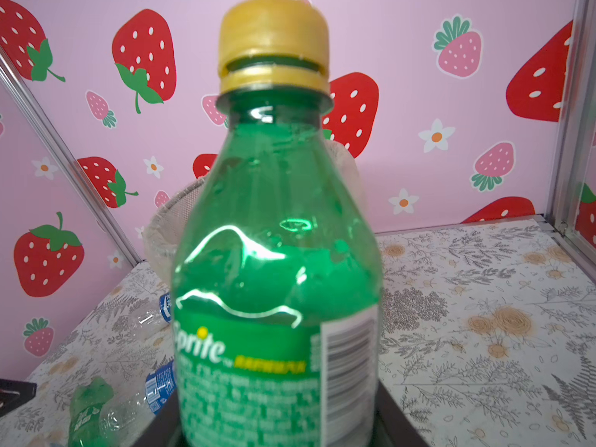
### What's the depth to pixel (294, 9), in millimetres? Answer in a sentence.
It's roughly 60 mm from the lens.

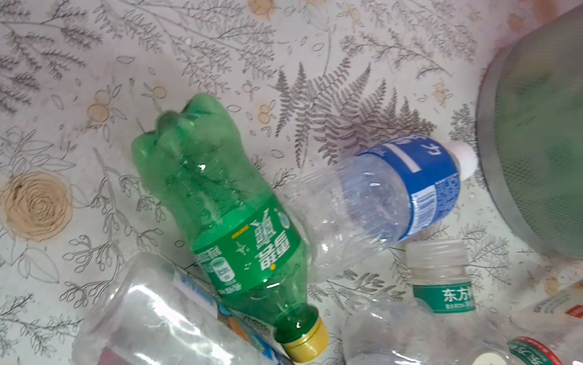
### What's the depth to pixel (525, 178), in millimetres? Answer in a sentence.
It's roughly 339 mm from the lens.

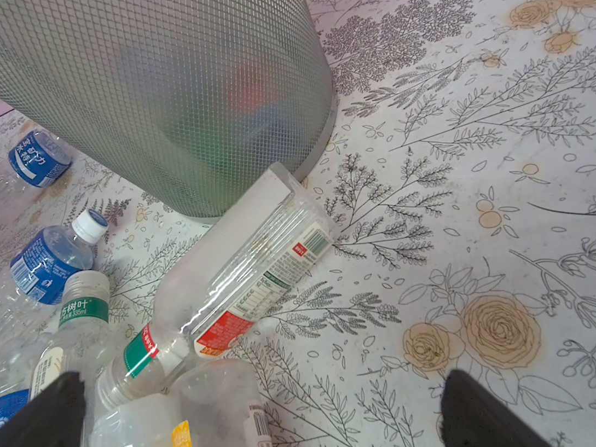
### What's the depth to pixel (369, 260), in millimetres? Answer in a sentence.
It's roughly 278 mm from the lens.

